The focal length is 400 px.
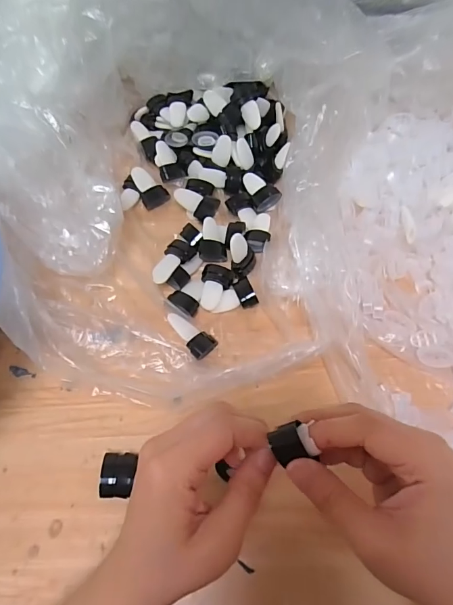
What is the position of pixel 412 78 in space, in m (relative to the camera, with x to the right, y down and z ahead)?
(0.210, -0.252, 0.453)

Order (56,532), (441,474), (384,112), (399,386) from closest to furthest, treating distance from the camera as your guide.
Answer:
(441,474), (56,532), (399,386), (384,112)

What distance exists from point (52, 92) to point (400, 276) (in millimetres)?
418

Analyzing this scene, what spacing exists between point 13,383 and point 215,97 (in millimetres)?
393

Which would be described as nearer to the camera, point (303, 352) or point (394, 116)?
point (303, 352)

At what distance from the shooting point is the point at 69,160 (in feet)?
1.321

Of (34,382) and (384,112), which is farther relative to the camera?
(384,112)

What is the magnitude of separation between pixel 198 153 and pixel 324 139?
0.171m

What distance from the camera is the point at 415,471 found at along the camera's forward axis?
197 millimetres

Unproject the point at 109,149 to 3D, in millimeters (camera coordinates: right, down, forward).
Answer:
(-141, -185, 484)

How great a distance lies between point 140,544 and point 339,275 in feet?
0.904

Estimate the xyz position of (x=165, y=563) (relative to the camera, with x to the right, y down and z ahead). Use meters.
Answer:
(-0.029, 0.127, 0.195)

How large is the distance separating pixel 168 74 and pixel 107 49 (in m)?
0.099

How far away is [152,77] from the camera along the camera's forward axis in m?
0.507

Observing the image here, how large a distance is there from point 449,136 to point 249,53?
25.7 cm

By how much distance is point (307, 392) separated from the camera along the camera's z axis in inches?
14.69

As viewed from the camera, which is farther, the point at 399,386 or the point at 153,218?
the point at 153,218

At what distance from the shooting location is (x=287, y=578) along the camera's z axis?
0.990ft

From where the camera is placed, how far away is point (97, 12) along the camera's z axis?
1.230 ft

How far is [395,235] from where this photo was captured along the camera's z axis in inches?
16.69

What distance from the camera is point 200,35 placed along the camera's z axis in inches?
19.35

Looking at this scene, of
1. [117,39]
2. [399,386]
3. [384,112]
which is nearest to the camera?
[399,386]

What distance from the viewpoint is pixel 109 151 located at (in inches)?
19.04
